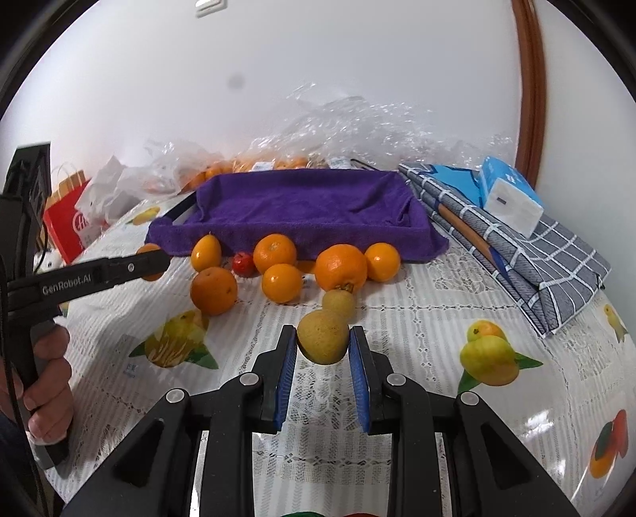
Input: Depth of the small red fruit @ (243, 266) from the viewer in cm? No need to be exact.
Output: 22 cm
Input: The purple towel @ (321, 208) to the round tan-yellow fruit @ (321, 331), how far in cm? No need to be exact.
Output: 25 cm
Input: What's the depth of the round tan-yellow fruit @ (321, 331) in this frame in cm? No need to be exact.
Output: 11 cm
Input: Does the round tan-yellow fruit @ (321, 331) measure less than 5 cm from side to side?
Output: yes
